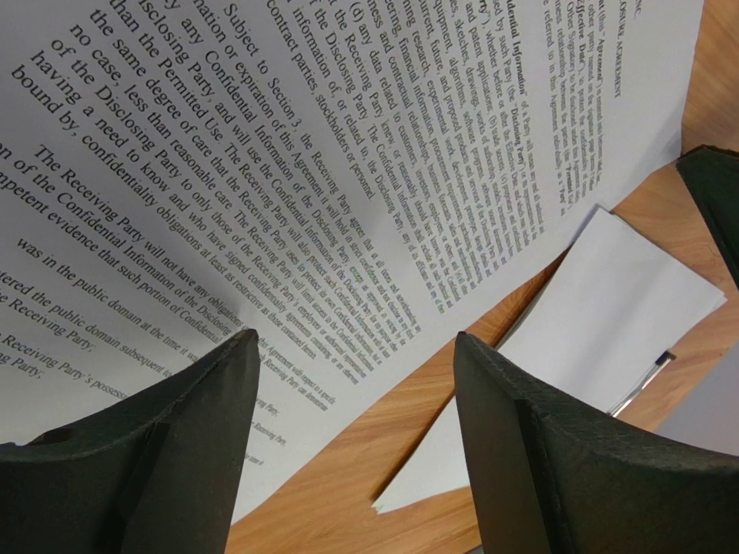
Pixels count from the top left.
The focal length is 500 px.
1. How far is the blank sheet at x=610, y=300 away from the printed sheet at x=205, y=151? I need it in millimeters. Number only.
277
2. Estimate the camera's range to the spot at x=367, y=444. I need it in millimeters. Number only.
253
3. what's the real distance the spot at x=367, y=444 to the spot at x=126, y=257
I need it in millimeters. Number only.
171
4. How much farther into the scene does the spot at x=126, y=257 lie than the spot at x=140, y=25? I need it in millimeters. Number only.
26
5. Is it the blank sheet at x=610, y=300 or the printed sheet at x=205, y=151 that's closer to the camera?
printed sheet
6. Tell me the distance from the viewpoint to the spot at x=238, y=411. I need it in millimeters. Number only.
119
7. Depth ordering question: the spot at x=267, y=504 in front of the spot at x=302, y=384 relative to the camera? (Y/N)
N
8. What's the distance to the spot at x=408, y=525 from the camera position? I need it in millimeters. Number only.
373
